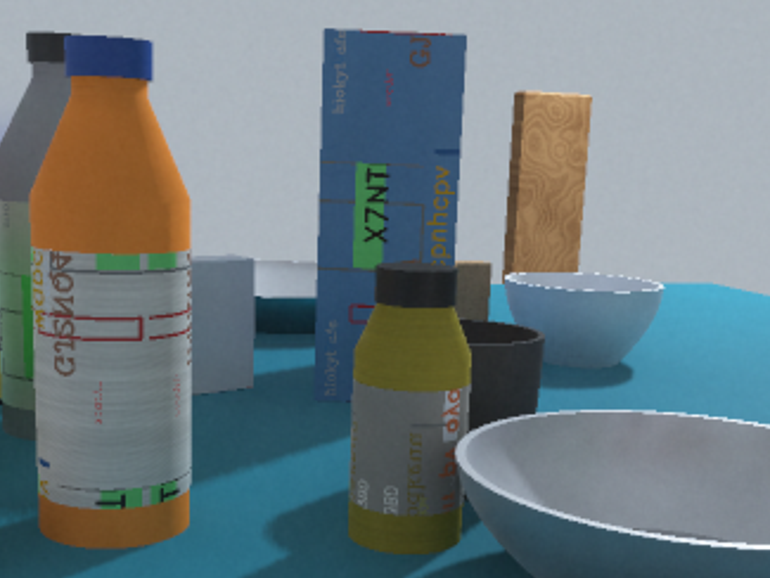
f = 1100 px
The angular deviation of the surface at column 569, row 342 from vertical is 32°.
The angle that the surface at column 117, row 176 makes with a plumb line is 23°.
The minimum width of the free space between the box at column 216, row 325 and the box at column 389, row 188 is 4 cm.
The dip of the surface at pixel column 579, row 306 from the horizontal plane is 78°.
